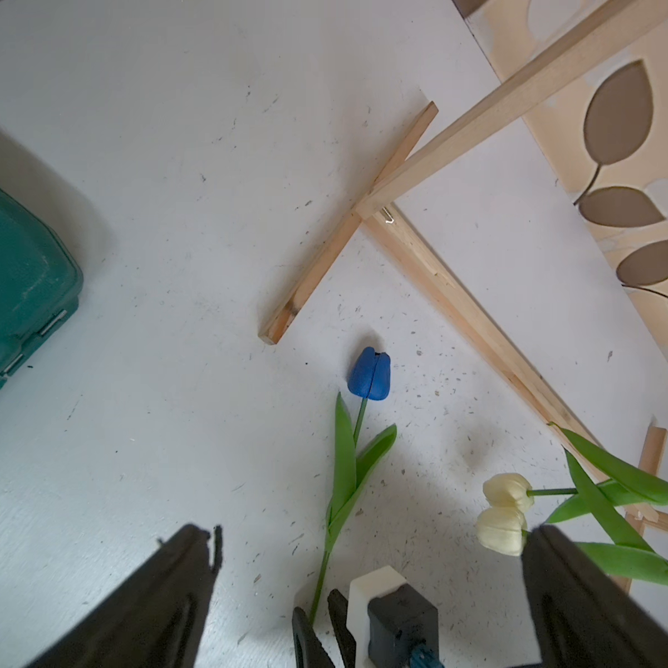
From the image, the width of the blue-headed flower at (369, 375) is estimated at 3.4 cm.
The estimated depth of the blue-headed flower at (369, 375) from the camera is 31.3 cm.
